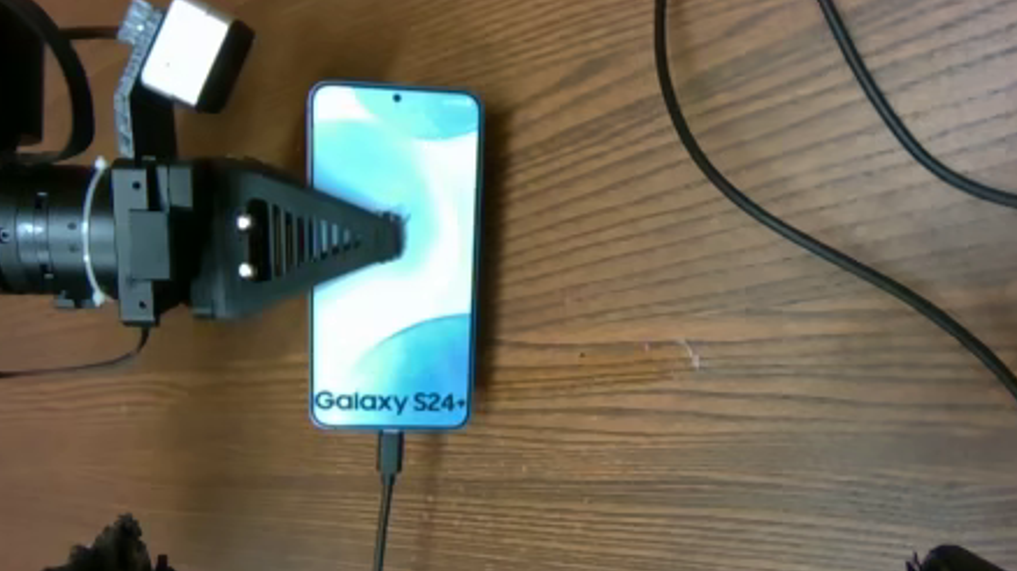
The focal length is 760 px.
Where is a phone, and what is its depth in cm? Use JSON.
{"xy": [391, 133], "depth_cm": 33.7}
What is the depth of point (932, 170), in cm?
27.7
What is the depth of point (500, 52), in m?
0.361
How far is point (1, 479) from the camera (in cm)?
62.9
